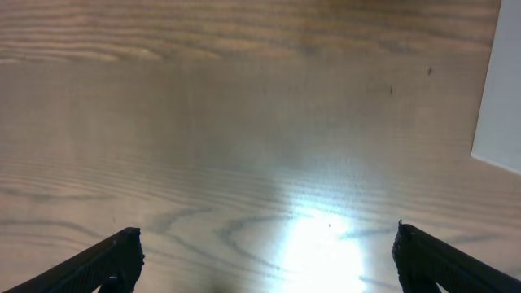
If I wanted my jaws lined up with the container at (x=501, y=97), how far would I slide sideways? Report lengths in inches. 8.5 right
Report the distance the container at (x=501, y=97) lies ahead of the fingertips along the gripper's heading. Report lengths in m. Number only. 0.163
